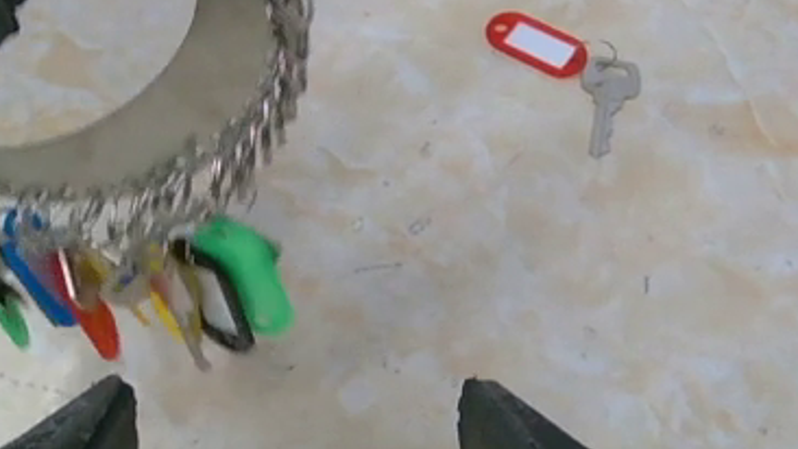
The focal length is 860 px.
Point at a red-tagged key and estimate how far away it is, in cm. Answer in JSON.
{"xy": [522, 35], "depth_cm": 38.6}
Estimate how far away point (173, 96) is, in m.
0.193
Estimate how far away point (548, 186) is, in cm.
35.2
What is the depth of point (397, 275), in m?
0.339
